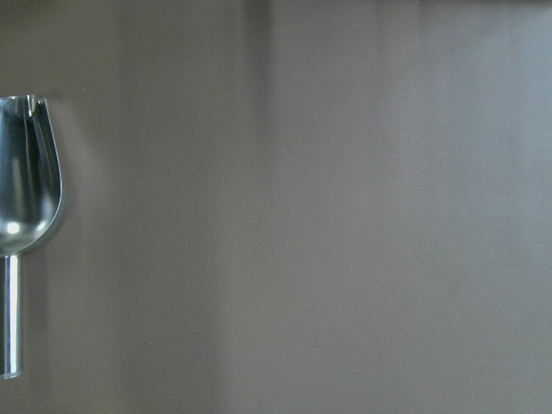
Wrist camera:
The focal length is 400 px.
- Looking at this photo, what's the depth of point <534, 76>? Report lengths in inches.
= 14.6
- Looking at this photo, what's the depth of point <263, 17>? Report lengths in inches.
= 14.5
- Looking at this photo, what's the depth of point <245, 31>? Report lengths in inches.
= 14.5
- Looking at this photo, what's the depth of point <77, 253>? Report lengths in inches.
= 14.3
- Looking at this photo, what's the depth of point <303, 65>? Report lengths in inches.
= 14.5
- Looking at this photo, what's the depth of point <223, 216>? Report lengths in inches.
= 14.4
